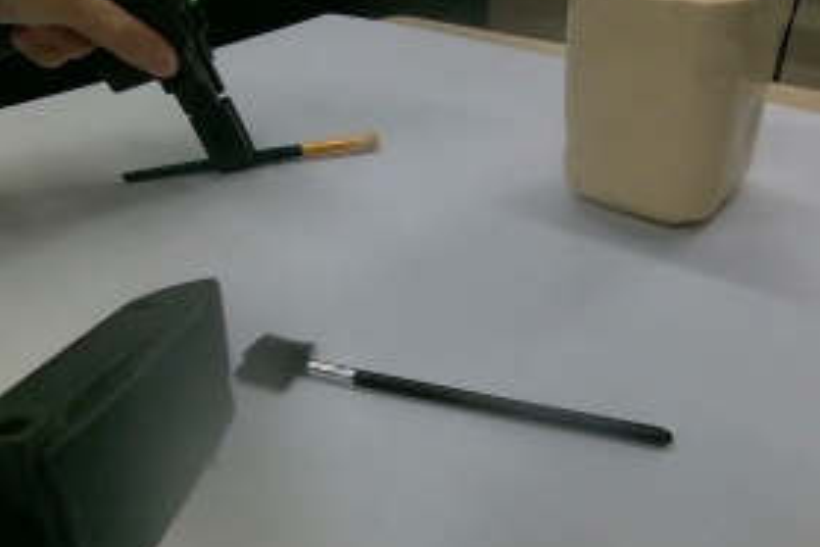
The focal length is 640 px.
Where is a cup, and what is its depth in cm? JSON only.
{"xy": [674, 16], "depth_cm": 26.2}
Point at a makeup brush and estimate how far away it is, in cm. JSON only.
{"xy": [277, 357], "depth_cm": 25.5}
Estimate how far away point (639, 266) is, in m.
0.296
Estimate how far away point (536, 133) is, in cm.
42.4
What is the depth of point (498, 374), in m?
0.243
